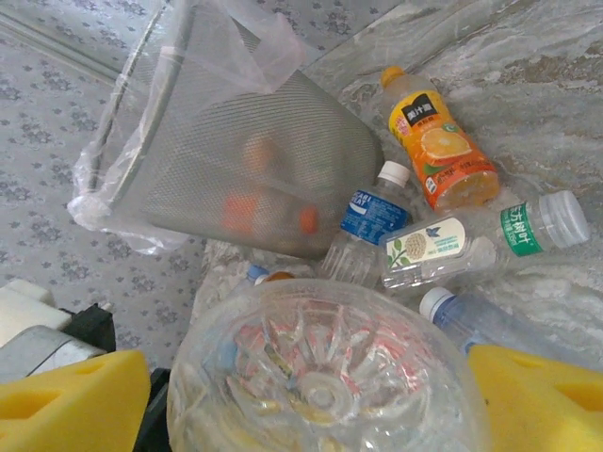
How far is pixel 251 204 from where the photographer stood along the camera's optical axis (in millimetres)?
371

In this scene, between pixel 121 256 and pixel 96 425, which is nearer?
pixel 96 425

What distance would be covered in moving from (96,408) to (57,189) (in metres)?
0.756

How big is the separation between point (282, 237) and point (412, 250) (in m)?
0.163

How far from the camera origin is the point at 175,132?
11.28 inches

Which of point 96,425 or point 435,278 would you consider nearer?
point 96,425

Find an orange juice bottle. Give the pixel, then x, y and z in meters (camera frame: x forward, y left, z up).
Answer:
(438,151), at (0.335, -0.124, 0.069)

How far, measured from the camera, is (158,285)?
791 millimetres

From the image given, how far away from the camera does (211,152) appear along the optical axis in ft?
1.025

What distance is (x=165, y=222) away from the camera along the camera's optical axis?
0.364 metres

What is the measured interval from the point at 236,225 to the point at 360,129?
0.624 feet

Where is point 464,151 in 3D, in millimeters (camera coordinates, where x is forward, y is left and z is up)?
(324, -143, 67)

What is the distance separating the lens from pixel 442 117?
0.358m

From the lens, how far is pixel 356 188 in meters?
0.430

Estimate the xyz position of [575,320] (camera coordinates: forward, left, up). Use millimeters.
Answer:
(270, -202, -70)

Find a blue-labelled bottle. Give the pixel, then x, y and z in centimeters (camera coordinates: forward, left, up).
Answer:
(372, 221), at (37.7, -7.2, 0.5)

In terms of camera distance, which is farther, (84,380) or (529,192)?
(529,192)

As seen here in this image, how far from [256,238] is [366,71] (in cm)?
30.9

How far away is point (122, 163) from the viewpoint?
0.284 metres
